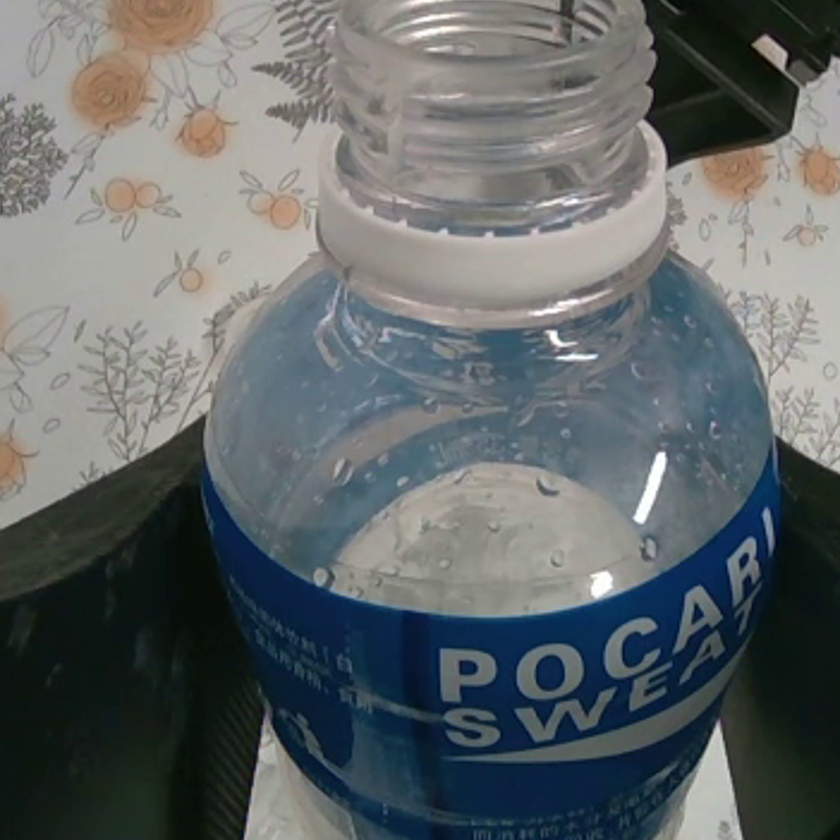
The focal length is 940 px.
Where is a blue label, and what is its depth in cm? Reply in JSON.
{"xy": [489, 692], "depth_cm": 9.4}
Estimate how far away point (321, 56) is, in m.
0.374
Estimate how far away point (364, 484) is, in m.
0.099
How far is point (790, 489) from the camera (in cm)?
11.7
